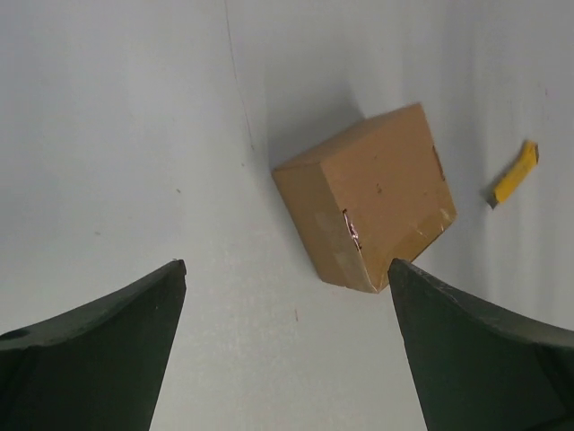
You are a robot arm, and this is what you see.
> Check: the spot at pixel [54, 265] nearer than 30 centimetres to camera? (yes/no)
yes
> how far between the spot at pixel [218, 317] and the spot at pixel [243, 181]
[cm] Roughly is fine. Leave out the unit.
10
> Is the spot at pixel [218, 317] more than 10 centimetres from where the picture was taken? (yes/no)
yes
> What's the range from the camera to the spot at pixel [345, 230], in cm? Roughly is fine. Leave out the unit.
23
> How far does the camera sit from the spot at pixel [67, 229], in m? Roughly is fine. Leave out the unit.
0.19
